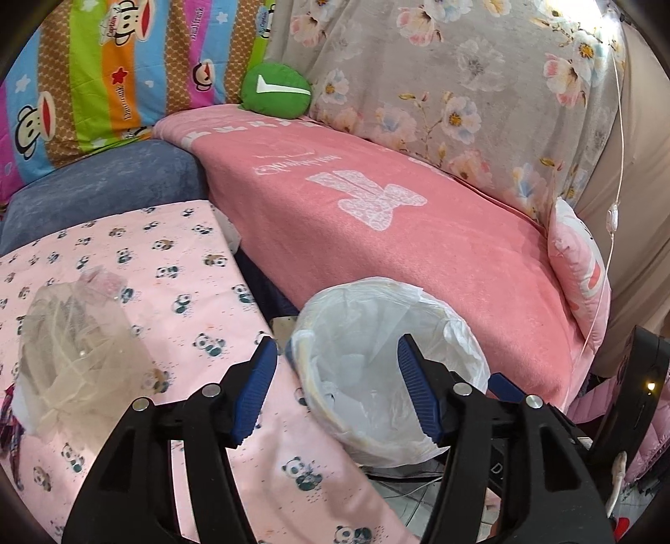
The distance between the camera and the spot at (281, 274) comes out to 0.57 m.
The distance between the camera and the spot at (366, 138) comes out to 1.03 m.
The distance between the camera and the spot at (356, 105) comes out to 0.96 m.
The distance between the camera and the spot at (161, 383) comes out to 0.20 m.
